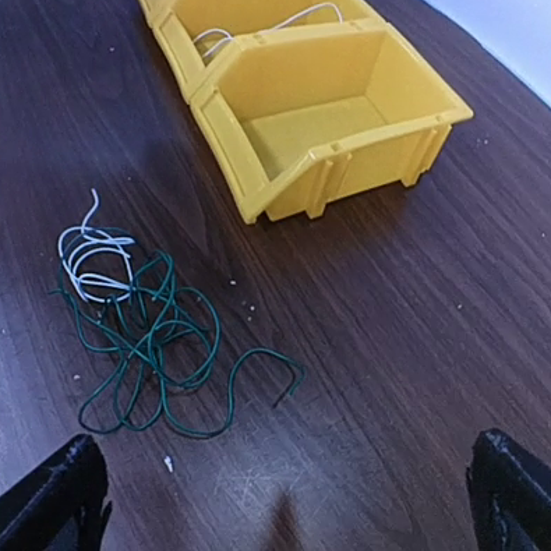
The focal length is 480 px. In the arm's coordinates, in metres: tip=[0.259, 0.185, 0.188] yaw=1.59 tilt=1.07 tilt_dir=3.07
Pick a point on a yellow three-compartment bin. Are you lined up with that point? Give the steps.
Yellow three-compartment bin: pixel (320, 110)
Where the gripper would land if lowered vertically: (242, 502)
Gap right in the picture ≈ 0.058 m
Gap up in the picture ≈ 0.311 m
Picture right, in the arm's axes = (cos(yaw), sin(yaw)) = (cos(1.59), sin(1.59)) = (-0.019, 1.000)
Picture up, in the arm's axes = (-sin(yaw), cos(yaw)) = (-1.000, -0.019)
Move = gap right × picture right + gap up × picture up = 0.058 × (-0.019, 1.000) + 0.311 × (-1.000, -0.019) = (-0.312, 0.052) m
Target = tip + move = (0.259, 0.185) + (-0.312, 0.052) = (-0.053, 0.237) m
Length of the move = √((-0.312)² + 0.052²) = 0.316 m
Lined up (within 0.02 m)? 0.316 ≥ 0.02, so no
